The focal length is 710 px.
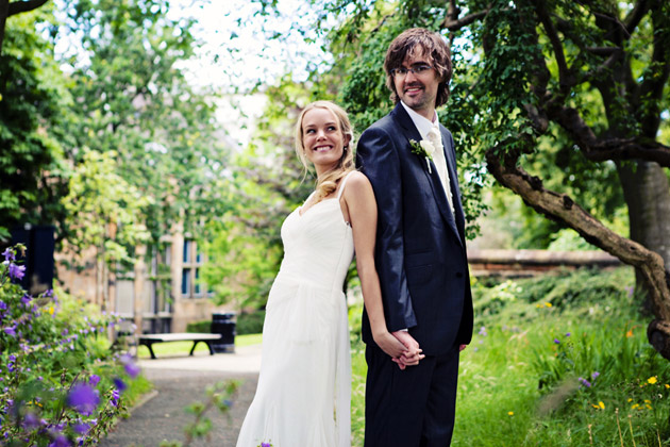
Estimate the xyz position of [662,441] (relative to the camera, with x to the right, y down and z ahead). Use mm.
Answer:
(1935, 1287, 4176)

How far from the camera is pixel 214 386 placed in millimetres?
1672

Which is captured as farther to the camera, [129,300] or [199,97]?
[129,300]

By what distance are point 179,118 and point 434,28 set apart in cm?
1474

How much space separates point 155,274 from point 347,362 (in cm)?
2413

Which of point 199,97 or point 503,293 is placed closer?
point 503,293

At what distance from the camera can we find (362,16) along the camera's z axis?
6230mm

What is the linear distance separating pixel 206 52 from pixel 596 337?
4.71m

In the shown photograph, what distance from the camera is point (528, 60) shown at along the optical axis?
5027 millimetres

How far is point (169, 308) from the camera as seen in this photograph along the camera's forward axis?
2838 centimetres

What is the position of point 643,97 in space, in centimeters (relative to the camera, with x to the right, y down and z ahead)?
(314, -128, 718)

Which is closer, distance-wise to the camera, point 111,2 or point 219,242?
point 111,2

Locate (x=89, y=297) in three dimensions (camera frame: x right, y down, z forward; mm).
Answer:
(-7584, 2287, 21828)

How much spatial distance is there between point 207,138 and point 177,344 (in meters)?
8.64

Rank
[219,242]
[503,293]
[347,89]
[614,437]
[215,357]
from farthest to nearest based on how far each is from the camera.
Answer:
[219,242], [215,357], [503,293], [347,89], [614,437]

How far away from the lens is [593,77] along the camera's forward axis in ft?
20.2

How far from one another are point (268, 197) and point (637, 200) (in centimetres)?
1052

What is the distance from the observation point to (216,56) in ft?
23.1

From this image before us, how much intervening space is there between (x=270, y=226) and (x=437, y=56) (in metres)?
14.3

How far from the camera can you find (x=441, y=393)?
2.84 meters

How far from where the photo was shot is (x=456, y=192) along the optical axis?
311cm

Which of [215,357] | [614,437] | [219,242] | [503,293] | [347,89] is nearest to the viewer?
[614,437]

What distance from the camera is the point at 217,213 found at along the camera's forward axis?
63.2 ft
